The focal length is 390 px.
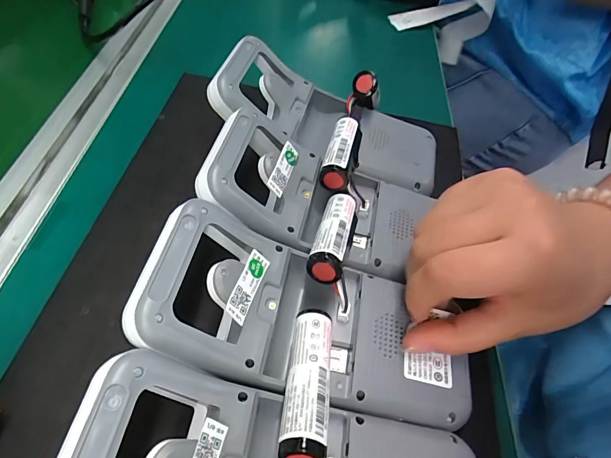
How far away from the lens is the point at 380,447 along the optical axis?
171mm

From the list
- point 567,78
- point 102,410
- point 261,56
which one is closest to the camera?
point 102,410

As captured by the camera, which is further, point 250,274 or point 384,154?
point 384,154

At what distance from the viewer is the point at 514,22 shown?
1.682 ft

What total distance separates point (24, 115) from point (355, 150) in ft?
1.146

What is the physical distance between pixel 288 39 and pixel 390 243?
37.9cm

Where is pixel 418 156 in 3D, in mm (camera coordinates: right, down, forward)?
(84, -54, 289)

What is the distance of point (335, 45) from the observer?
19.80 inches

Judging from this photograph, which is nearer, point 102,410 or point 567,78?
point 102,410

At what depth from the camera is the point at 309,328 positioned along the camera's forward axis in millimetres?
182

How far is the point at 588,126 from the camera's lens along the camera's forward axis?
1.850 feet

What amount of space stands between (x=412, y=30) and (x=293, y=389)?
46.3 cm

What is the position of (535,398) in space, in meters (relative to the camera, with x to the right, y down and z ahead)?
(0.152, 0.112, 0.258)

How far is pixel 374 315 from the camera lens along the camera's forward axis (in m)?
0.207

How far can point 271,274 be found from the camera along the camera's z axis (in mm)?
202

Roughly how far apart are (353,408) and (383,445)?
0.021m

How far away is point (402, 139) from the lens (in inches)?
11.80

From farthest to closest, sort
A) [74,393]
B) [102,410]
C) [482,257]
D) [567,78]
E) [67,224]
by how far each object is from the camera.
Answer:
[567,78], [67,224], [74,393], [482,257], [102,410]

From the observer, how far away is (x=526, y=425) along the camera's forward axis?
26.0cm

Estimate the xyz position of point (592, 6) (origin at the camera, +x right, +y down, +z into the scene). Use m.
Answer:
(0.355, -0.275, 0.483)

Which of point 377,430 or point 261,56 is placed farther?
point 261,56

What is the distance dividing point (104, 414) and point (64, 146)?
0.247m

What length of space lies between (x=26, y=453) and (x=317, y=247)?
0.524 feet
